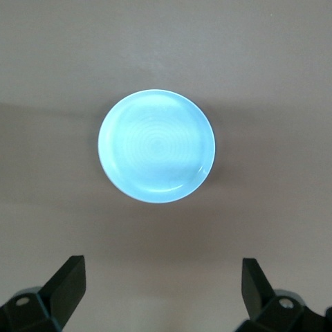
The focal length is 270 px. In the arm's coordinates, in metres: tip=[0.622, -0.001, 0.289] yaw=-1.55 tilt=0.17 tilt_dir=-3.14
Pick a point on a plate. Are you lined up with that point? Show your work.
Plate: at (157, 147)
Where the gripper would land: (175, 153)
Error right in the picture ~ -0.030 m
Error up in the picture ~ 0.013 m
Picture right, in the arm's axes = (cos(yaw), sin(yaw)) = (cos(-1.55), sin(-1.55)) = (0.021, -1.000)
Picture up, in the arm's axes = (-sin(yaw), cos(yaw)) = (1.000, 0.021)
Move = error right * picture right + error up * picture up = -0.030 * (0.021, -1.000) + 0.013 * (1.000, 0.021) = (0.012, 0.030) m
New position = tip + move = (0.622, -0.001) + (0.012, 0.030) = (0.634, 0.029) m
Distance to move = sqrt(0.012**2 + 0.030**2) = 0.032 m
Lined up (within 0.02 m)? 0.032 >= 0.02, so no
